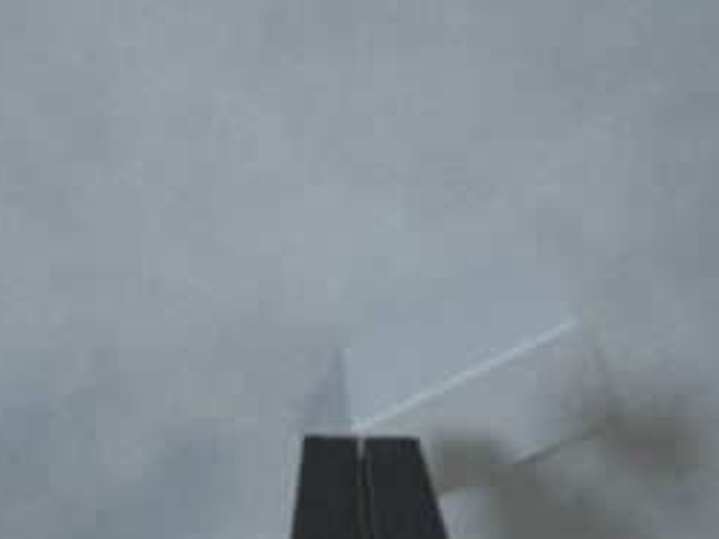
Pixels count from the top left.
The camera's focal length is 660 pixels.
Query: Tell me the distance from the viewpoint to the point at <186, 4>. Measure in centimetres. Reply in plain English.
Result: The point at <186, 4> sits about 21.9 centimeters away.
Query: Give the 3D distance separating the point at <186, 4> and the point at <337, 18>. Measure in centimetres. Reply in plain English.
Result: I'd say 5.0 centimeters.
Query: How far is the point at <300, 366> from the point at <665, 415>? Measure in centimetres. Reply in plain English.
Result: Around 16.1 centimeters, point to point.
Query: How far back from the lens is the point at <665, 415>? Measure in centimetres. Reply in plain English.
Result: 29.3 centimeters or so.
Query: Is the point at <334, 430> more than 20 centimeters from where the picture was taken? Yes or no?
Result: yes
